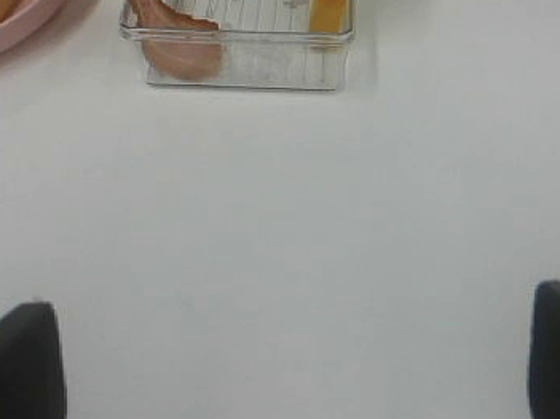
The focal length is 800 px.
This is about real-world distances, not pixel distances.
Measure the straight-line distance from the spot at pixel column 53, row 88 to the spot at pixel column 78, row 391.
0.195 m
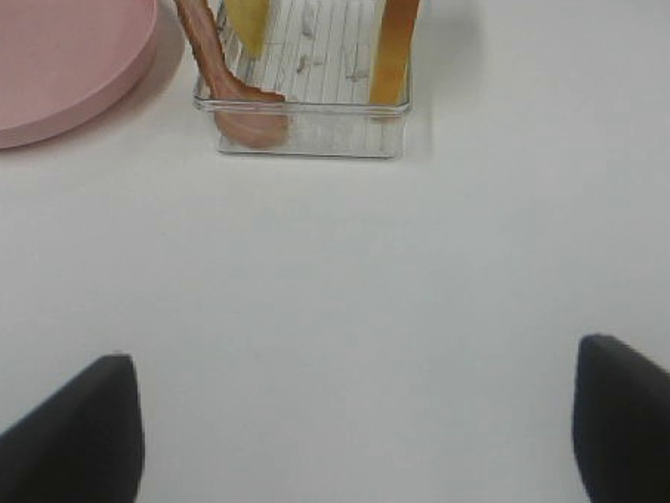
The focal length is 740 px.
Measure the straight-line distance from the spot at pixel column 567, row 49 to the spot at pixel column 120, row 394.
0.495 m
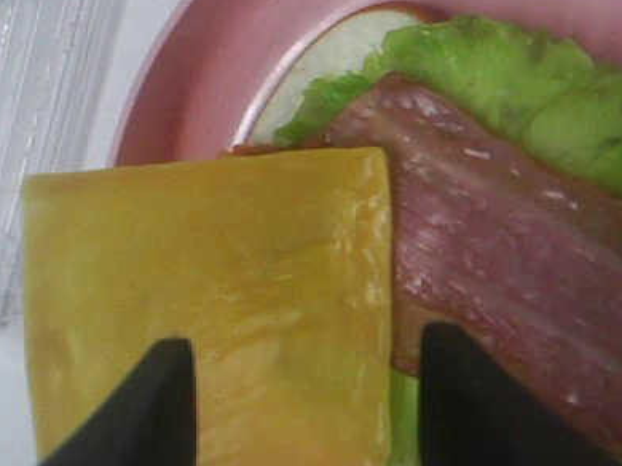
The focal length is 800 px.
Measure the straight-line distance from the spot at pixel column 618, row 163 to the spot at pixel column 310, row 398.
0.086 m
